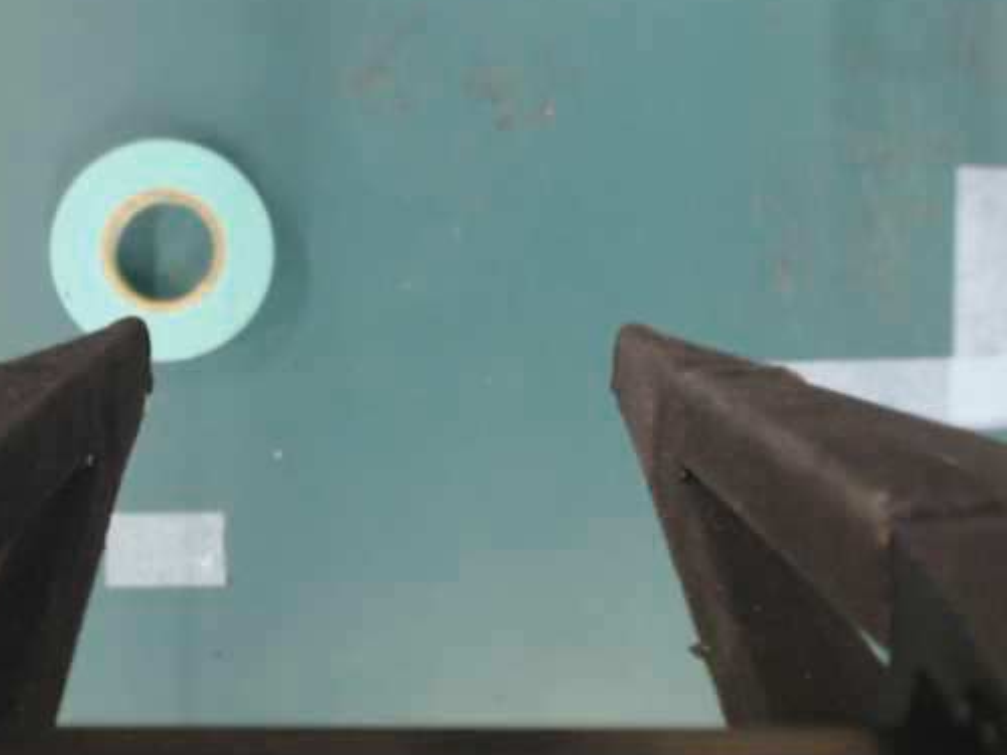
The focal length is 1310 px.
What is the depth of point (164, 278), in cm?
32.8
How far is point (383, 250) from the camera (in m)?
0.329
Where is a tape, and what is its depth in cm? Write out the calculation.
Location: (160, 166)
Edges: (58, 202), (268, 290)
Size in pixels = sqrt((268 - 58)^2 + (290 - 202)^2) = 228 px
Actual size ≈ 5.5 cm
Depth = focal length * actual size / size in pixels = 1310 * 5.5 / 228 = 31.6 cm
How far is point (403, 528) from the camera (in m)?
0.328
